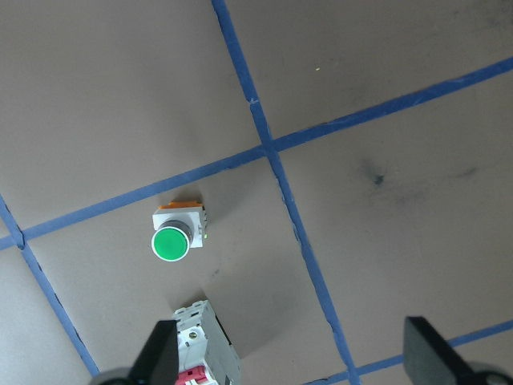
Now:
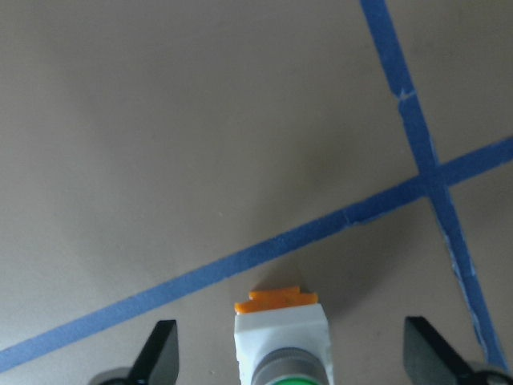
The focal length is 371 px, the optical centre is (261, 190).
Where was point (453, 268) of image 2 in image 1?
[280, 196]
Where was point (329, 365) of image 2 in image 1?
[199, 235]
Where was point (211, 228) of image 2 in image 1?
[149, 166]
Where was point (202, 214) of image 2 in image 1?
[145, 158]
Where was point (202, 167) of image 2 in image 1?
[145, 132]
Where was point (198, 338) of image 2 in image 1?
[141, 225]
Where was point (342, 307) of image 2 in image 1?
[220, 214]
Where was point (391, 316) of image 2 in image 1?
[247, 221]
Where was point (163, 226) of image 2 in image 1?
[123, 163]
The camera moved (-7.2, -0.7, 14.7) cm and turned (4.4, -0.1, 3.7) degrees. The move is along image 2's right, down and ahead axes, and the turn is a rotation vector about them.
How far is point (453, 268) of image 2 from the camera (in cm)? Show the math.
In image 1: (280, 196)
Lens distortion: small
Without the rotation = (280, 196) rotated by (-4.4, 0.1, -3.7) degrees = (282, 223)
Shift in x = 282 - 453 = -171 px
Pixels from centre = 282 - 261 = 21 px
Depth = (focal length * move right - pixels from centre * move ahead) / shift = (371 * (-7.2) - 21 * 14.7) / (-171) = (-2671.2 - 308.7) / (-171) = -2979.9 / (-171) = 17.4 cm
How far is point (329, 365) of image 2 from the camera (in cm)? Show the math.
In image 1: (199, 235)
Lens distortion: small
Without the rotation = (199, 235) rotated by (-4.4, 0.1, -3.7) degrees = (203, 268)
Shift in x = 203 - 329 = -126 px
Pixels from centre = 203 - 261 = -58 px
Depth = (focal length * move right - pixels from centre * move ahead) / shift = (371 * (-7.2) - (-58) * 14.7) / (-126) = (-2671.2 - (-852.6)) / (-126) = -1818.6 / (-126) = 14.4 cm
